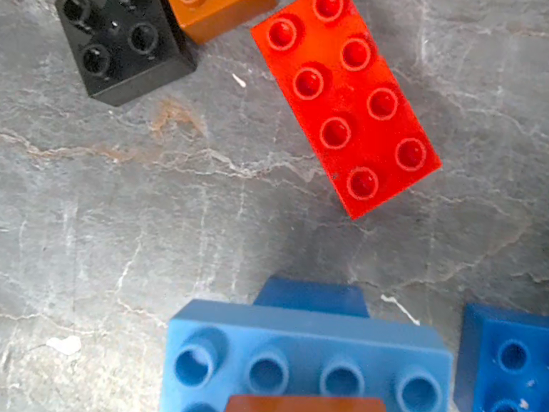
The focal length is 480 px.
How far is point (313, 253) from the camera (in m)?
0.164
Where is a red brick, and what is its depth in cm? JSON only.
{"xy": [345, 98], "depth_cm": 14.5}
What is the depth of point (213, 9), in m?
0.148
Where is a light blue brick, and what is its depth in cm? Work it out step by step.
Pixel: (299, 361)
Endpoints: (162, 376), (452, 363)
Span in the image = √((452 − 162)² + (376 − 363)²) = 290 px
Real span ≈ 6.3 cm
Distance = focal length × real span / span in the image = 480 × 6.3 / 290 = 10.4 cm
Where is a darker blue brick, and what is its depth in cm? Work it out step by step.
Pixel: (310, 294)
Endpoints: (260, 290), (364, 302)
Span in the image = √((364 − 260)² + (302 − 290)²) = 105 px
Real span ≈ 3.3 cm
Distance = focal length × real span / span in the image = 480 × 3.3 / 105 = 15.1 cm
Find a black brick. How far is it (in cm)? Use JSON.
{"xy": [122, 31], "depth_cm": 15.0}
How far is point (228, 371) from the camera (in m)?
0.106
